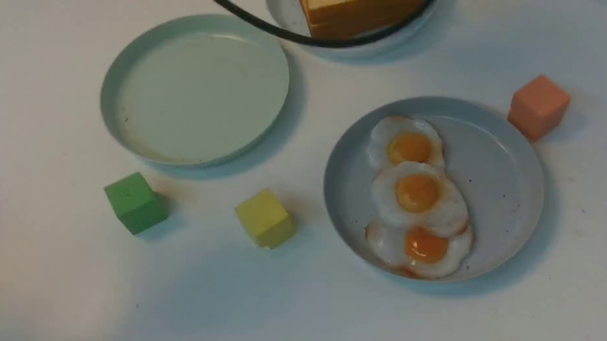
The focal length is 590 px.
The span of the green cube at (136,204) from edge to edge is thirty-eight millimetres.
